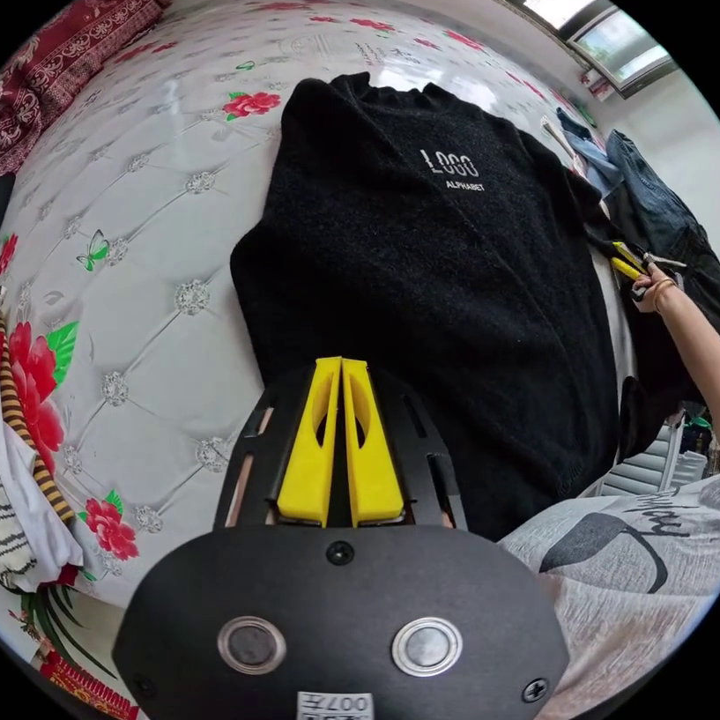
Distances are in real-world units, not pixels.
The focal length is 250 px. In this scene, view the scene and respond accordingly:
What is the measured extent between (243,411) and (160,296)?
0.125 meters

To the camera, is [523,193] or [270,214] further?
[523,193]

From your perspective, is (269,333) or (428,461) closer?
(428,461)

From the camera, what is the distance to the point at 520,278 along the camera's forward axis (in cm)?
23.7

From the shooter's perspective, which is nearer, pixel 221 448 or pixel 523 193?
pixel 221 448

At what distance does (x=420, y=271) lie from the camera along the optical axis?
0.191 meters

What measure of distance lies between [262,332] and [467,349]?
16.2cm

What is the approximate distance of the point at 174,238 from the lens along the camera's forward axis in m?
0.170

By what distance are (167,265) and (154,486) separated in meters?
0.199

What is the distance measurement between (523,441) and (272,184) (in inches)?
13.35

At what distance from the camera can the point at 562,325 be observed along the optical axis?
254 mm

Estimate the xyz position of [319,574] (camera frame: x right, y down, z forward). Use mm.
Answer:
(-8, 47, 41)

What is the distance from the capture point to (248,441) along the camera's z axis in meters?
0.074

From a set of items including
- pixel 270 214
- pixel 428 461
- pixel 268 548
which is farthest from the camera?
pixel 270 214

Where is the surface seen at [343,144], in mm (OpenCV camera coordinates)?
(-13, -201, 180)

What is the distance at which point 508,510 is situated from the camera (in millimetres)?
213

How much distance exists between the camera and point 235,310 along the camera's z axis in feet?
0.601

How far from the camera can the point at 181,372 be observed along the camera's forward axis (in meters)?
0.169

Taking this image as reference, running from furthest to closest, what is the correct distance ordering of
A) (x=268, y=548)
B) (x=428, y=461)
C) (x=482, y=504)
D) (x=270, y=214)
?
1. (x=482, y=504)
2. (x=270, y=214)
3. (x=428, y=461)
4. (x=268, y=548)

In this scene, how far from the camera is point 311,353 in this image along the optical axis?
180 millimetres

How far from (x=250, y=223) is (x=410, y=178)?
152 mm

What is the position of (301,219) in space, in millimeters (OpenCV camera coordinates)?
(-42, -104, 163)

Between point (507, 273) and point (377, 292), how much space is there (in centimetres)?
15.0
